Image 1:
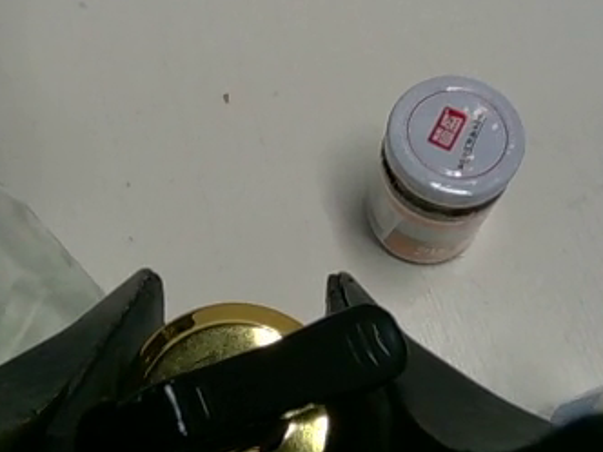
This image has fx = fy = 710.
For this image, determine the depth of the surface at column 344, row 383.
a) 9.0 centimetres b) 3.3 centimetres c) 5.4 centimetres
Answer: a)
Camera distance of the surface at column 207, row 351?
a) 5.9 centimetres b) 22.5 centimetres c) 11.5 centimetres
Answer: c)
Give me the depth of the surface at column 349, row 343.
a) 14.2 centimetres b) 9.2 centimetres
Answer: b)
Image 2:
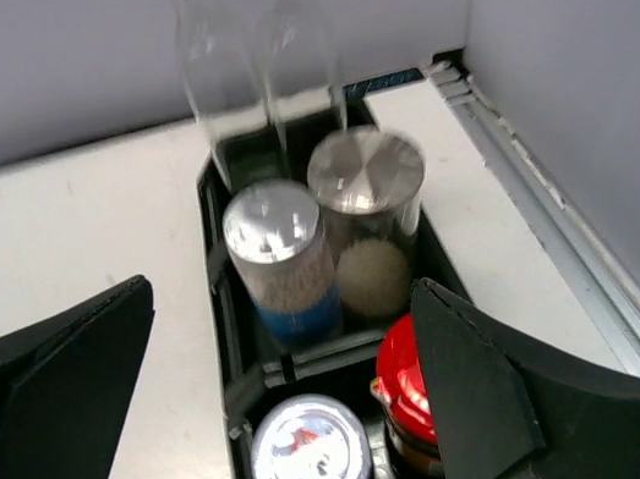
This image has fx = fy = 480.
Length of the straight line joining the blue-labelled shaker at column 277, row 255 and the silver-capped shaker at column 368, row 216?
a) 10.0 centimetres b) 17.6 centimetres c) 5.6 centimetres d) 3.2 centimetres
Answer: c)
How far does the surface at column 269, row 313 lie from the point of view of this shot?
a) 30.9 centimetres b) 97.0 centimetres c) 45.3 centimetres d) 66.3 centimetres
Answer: a)
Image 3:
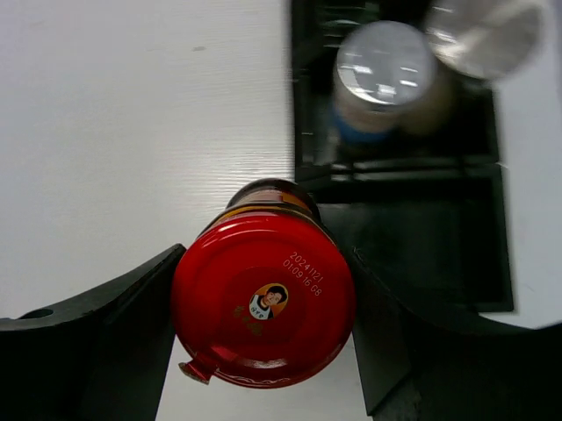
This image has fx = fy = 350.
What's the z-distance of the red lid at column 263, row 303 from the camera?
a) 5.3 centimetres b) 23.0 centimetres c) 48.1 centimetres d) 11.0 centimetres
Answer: d)
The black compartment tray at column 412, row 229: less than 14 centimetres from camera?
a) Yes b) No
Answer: b)
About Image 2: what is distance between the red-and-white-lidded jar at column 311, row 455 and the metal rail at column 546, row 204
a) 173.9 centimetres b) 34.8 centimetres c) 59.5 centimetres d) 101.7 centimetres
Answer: b)
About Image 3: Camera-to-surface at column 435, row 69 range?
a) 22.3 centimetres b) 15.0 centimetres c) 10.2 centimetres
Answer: a)
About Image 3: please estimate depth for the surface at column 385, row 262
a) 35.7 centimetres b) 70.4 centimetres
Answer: a)
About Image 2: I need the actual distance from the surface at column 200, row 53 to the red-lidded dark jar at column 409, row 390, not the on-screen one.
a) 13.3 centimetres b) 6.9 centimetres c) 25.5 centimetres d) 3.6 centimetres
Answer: c)
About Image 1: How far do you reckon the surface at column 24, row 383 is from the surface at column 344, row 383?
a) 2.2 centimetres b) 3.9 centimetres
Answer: b)
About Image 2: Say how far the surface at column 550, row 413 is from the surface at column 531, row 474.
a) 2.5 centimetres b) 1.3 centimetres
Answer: b)
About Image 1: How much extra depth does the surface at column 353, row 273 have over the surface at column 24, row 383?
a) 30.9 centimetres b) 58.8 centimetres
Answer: a)
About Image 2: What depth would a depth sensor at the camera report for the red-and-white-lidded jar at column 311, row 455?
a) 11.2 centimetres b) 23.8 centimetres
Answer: b)
